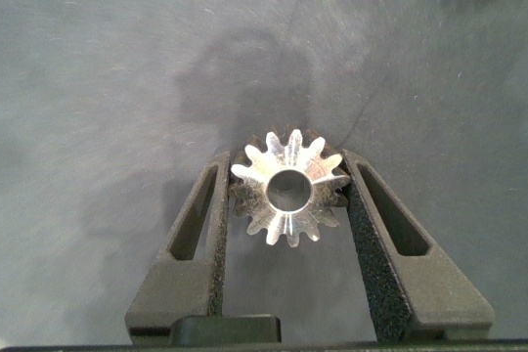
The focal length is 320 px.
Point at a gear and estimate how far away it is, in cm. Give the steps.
Pixel: (285, 191)
Edge pixels: (234, 195), (347, 182)
Span in the image = √((347 − 234)² + (195 − 182)²) = 114 px
Real span ≈ 3.9 cm
Depth = focal length × real span / span in the image = 320 × 3.9 / 114 = 10.9 cm
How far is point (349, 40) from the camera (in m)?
0.139
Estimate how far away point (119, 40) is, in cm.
14.1
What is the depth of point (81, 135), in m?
0.153
